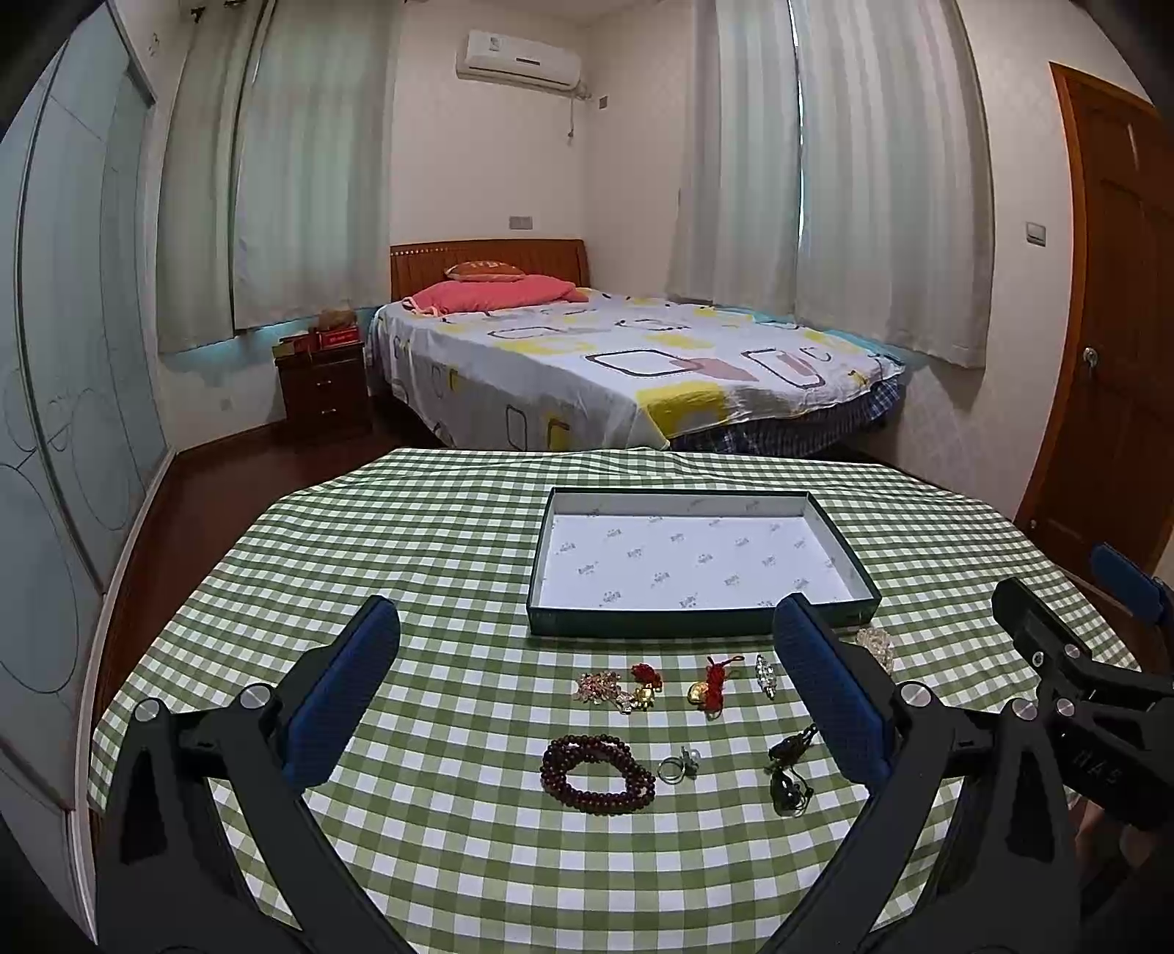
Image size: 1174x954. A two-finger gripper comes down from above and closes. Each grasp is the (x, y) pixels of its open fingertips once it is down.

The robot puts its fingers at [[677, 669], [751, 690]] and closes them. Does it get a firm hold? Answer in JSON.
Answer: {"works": true}

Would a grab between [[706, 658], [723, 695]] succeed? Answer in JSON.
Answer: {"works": false, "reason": "slips"}

